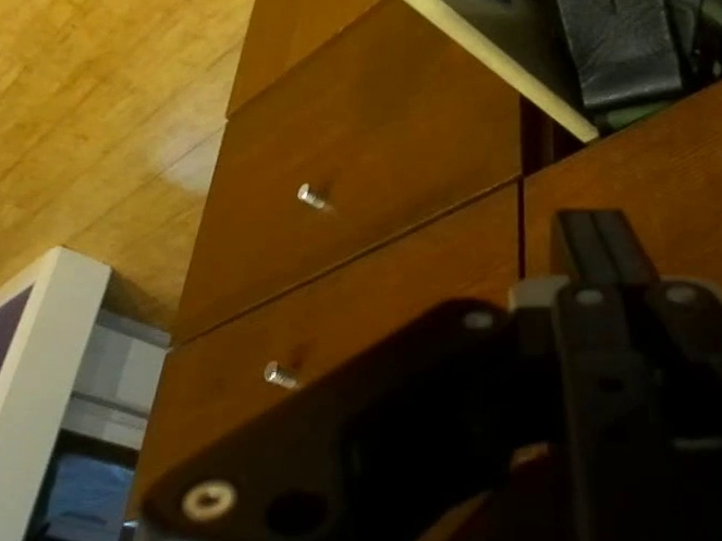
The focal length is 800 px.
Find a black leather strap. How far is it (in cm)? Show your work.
Position in the image: (620, 12)
Edges: (563, 30), (667, 1)
Size in pixels = √((667 − 563)² + (30 − 1)²) = 108 px
True size ≈ 4.9 cm
Distance = focal length × true size ÷ size in pixels = 800 × 4.9 ÷ 108 = 36.3 cm
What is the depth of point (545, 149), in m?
0.410
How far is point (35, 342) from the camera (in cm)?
232.1
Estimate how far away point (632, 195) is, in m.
0.342
